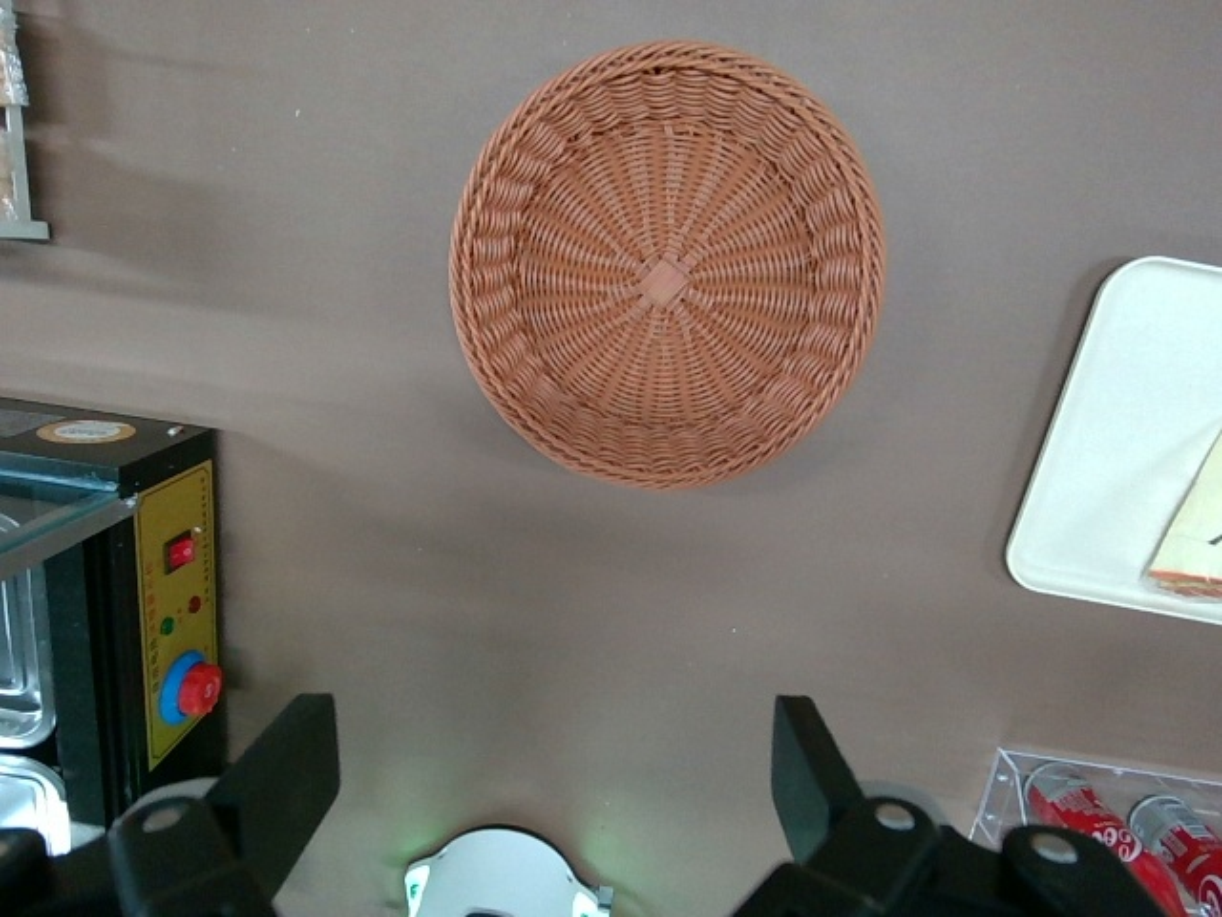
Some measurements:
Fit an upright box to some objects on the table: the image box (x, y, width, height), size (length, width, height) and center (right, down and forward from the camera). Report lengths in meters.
- round wicker basket: [451, 42, 433, 447]; [0.286, 0.280, 0.055]; [0.039, -0.127, 0.526] m

